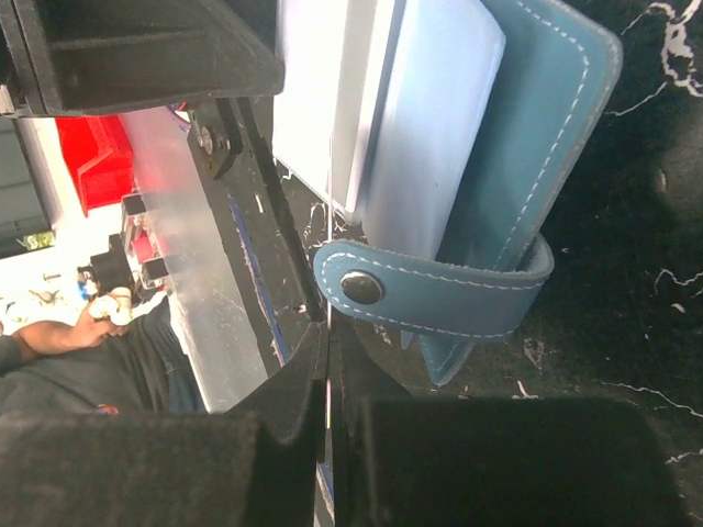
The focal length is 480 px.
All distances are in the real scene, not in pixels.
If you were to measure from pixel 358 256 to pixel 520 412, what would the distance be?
0.068 meters

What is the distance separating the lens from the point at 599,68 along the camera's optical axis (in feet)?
0.279

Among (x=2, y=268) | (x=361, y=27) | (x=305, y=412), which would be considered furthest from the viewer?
(x=2, y=268)

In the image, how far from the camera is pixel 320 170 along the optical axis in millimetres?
184

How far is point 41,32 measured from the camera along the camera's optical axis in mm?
134

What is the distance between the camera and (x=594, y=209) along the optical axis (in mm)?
119

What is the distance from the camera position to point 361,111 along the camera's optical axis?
0.512 ft

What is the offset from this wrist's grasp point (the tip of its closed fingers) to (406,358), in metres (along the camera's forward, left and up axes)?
(0.064, -0.037, -0.023)

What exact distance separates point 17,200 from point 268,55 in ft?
7.270

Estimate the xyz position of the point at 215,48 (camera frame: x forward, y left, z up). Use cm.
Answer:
(16.6, 4.8, 7.6)

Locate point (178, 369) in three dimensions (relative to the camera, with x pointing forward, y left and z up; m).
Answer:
(1.077, 0.398, -0.243)

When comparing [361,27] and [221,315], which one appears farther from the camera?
[221,315]

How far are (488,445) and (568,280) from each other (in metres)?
0.111

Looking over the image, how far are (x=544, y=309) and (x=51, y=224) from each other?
89.32 inches

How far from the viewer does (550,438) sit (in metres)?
0.032

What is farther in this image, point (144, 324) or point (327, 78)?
point (144, 324)

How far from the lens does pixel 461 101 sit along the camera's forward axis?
11.4 centimetres

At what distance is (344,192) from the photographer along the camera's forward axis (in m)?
0.180

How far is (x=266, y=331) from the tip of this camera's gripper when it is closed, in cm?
23.4

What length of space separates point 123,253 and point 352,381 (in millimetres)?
1006

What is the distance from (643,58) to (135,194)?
0.780 meters

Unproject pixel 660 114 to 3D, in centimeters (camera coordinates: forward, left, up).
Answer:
(10.1, -6.4, 3.1)

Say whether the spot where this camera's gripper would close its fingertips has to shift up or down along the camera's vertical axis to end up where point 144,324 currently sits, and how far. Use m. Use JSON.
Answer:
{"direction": "down", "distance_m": 0.129}

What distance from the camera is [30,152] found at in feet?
6.448

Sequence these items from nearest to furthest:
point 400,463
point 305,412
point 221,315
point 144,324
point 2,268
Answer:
point 400,463 → point 305,412 → point 221,315 → point 144,324 → point 2,268

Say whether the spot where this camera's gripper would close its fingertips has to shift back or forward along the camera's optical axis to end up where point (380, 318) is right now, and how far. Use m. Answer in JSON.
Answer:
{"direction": "back", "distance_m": 0.041}

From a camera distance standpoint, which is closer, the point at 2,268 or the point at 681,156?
the point at 681,156
